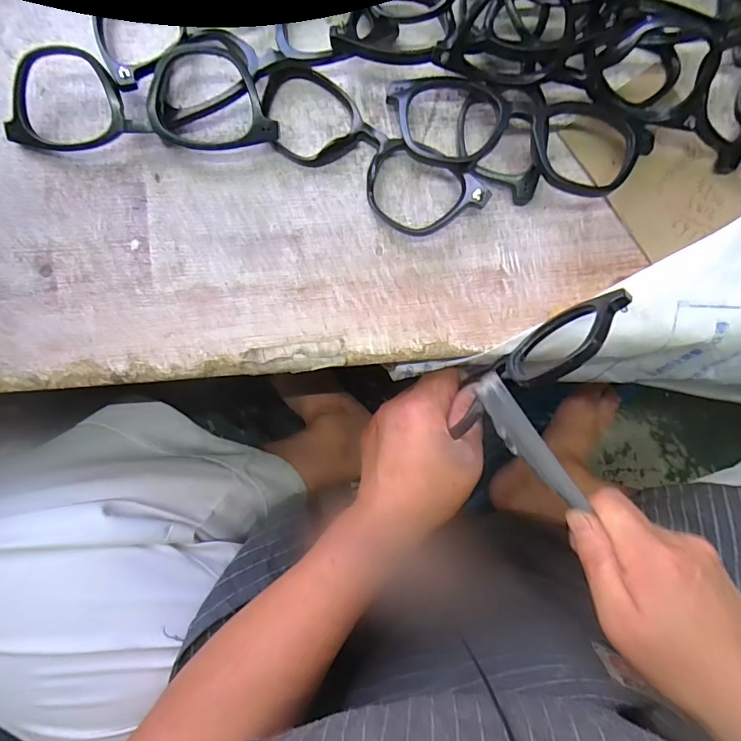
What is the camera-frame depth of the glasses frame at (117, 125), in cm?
24.2
